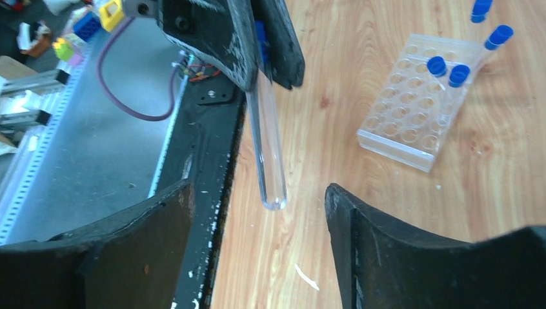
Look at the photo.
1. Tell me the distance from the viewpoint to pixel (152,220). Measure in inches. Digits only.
3.8
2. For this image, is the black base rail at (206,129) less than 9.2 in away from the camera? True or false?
false
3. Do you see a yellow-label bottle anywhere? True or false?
false
